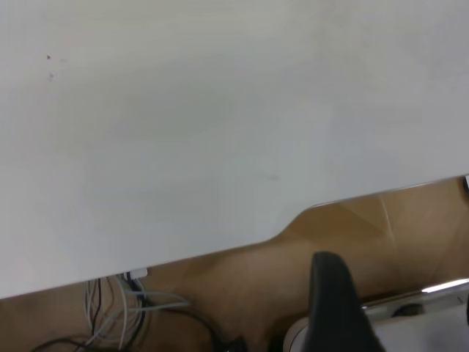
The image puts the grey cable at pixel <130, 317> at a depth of 46.8 in.
